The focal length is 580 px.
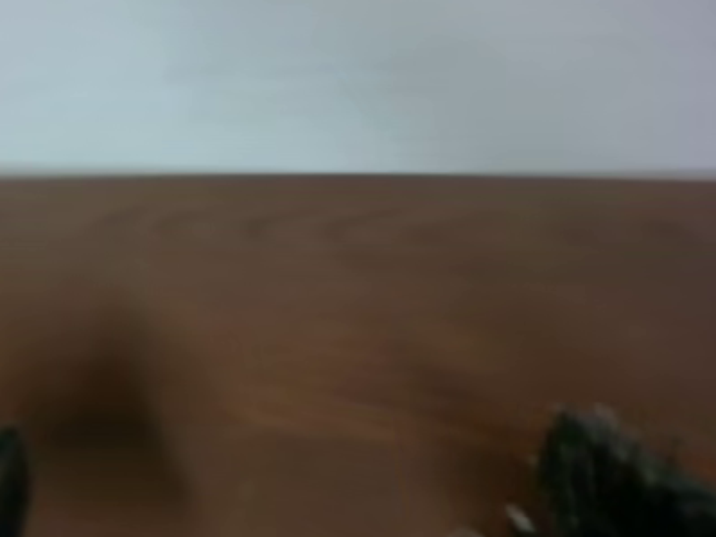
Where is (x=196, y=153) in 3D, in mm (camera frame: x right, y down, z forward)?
(-207, -147, 723)

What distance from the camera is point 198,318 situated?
0.583 metres

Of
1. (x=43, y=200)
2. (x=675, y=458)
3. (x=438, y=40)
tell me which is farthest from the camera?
(x=43, y=200)

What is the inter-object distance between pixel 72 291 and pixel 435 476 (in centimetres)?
43.7

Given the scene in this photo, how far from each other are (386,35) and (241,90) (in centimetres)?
17.5

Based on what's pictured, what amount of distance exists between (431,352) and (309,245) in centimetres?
19.1

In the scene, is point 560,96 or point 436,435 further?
point 560,96

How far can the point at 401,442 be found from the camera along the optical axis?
1.567 ft

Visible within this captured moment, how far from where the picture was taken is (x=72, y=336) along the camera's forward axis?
57.7 cm

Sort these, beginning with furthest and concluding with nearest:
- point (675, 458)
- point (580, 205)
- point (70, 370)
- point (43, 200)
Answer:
point (43, 200) > point (580, 205) > point (70, 370) > point (675, 458)

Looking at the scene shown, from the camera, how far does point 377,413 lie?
0.497 metres

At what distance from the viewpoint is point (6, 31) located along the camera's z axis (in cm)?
62.9

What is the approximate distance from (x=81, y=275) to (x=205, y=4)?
333mm

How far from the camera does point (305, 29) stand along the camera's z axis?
0.595 m

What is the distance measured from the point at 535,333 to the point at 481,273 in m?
0.082

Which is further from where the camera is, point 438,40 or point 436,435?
point 438,40

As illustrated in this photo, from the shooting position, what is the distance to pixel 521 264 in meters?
0.604

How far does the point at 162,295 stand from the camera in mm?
610

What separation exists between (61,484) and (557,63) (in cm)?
60.0

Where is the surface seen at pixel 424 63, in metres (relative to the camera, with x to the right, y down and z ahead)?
(0.066, -0.210, 0.611)

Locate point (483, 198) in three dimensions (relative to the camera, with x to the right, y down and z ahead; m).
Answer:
(0.137, -0.078, 0.678)

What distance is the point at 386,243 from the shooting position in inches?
25.18

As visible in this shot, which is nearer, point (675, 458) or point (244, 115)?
point (675, 458)
